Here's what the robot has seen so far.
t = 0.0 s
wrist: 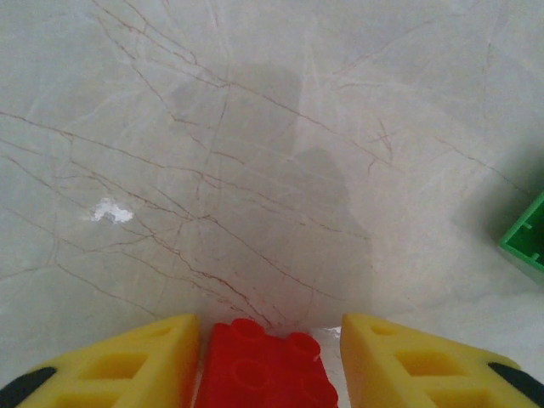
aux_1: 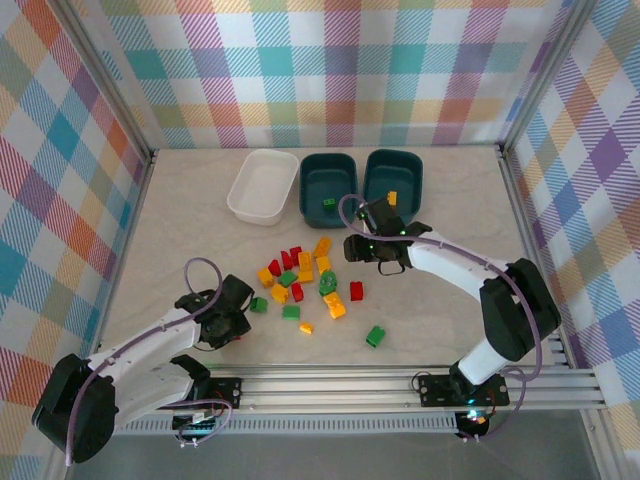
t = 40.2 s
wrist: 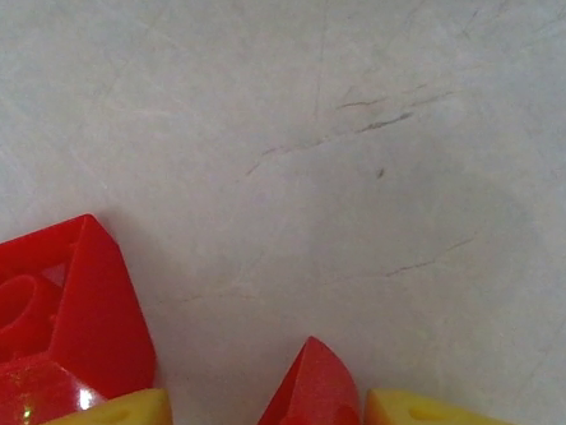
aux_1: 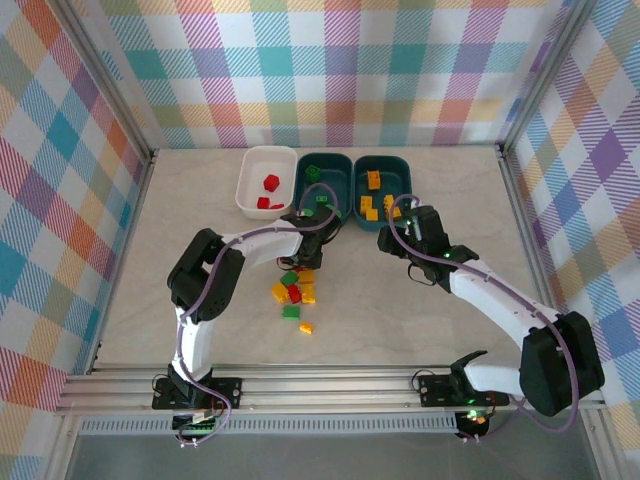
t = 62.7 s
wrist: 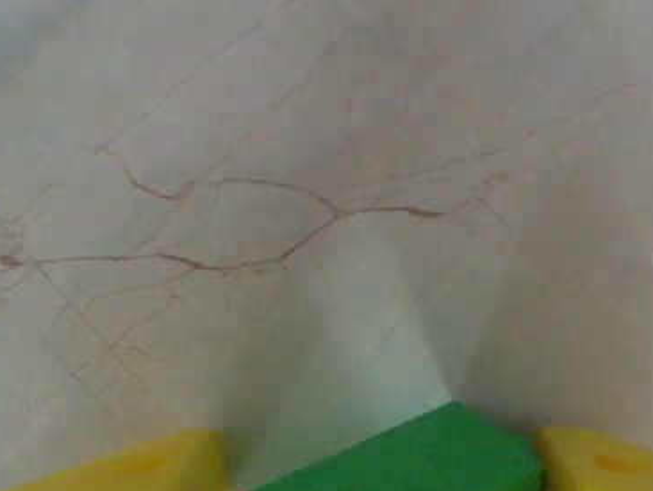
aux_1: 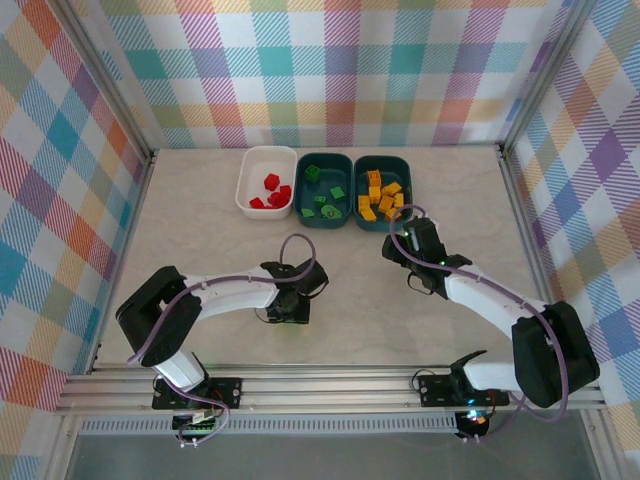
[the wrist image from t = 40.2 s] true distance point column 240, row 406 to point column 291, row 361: 1.5 centimeters.
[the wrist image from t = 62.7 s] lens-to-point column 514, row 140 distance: 7.7 centimeters.
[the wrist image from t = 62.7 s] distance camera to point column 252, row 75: 7.6 centimeters.
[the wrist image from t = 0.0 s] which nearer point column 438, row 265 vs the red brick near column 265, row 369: The red brick near column 265, row 369.
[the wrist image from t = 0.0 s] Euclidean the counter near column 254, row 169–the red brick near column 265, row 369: 4.6 centimeters.
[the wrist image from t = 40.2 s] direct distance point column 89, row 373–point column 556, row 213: 8.5 centimeters.
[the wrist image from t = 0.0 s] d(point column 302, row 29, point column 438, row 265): 7.4 centimeters.
